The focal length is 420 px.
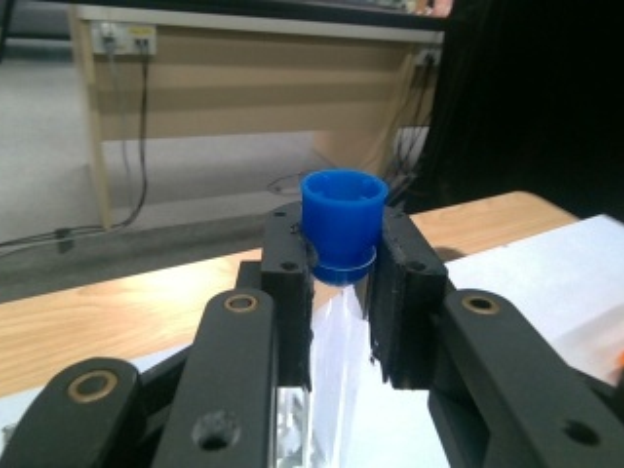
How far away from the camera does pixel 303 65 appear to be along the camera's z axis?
4.950 ft

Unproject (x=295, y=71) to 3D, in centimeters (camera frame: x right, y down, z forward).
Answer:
(-6.1, -58.2, 150.9)

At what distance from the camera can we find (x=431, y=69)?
5.617 feet

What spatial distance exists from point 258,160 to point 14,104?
1.497m

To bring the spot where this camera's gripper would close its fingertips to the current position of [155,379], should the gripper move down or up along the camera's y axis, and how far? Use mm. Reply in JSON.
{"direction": "down", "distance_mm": 21}

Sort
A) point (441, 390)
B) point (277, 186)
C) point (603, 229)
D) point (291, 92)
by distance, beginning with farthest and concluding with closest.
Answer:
point (277, 186) > point (291, 92) > point (603, 229) > point (441, 390)

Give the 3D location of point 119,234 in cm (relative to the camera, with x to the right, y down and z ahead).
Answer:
(-67.9, 0.4, 145.8)

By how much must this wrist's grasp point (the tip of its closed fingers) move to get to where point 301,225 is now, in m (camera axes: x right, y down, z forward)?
(-0.007, -0.004, -0.015)

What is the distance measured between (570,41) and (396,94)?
704 mm

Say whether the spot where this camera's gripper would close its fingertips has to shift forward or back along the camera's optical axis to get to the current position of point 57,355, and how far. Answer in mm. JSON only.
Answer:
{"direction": "forward", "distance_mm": 160}

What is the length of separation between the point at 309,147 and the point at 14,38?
8.319 ft

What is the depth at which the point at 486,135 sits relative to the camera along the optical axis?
1.386m

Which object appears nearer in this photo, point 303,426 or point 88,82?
point 303,426

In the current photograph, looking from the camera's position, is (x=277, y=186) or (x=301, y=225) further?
(x=277, y=186)

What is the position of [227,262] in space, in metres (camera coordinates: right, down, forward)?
(-0.077, 0.026, 0.382)

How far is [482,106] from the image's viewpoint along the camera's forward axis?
1.352m

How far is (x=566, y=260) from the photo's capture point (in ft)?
1.447

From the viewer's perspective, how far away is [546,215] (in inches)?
22.22

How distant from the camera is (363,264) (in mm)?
94

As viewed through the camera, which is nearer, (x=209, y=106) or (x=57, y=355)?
(x=57, y=355)

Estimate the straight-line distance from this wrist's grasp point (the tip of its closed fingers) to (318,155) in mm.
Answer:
2258

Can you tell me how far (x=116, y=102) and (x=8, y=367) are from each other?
119.3 centimetres

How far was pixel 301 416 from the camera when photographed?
0.309 ft

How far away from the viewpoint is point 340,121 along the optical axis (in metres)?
1.733

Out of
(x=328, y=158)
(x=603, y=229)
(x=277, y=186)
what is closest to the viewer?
(x=603, y=229)

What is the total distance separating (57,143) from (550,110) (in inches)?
81.17

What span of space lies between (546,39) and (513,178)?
1.290 feet
